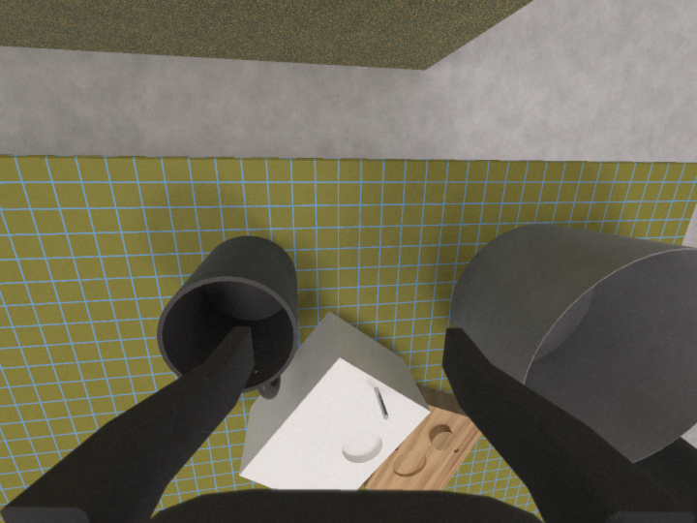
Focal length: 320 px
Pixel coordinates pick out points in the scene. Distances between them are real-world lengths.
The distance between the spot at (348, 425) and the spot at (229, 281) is 164 millimeters.
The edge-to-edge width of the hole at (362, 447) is 36 millimeters.
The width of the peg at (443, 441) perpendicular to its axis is 26 millimeters.
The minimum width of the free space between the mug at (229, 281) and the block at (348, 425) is 15 millimeters.
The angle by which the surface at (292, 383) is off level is 90°.
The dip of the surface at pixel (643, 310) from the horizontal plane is 86°.
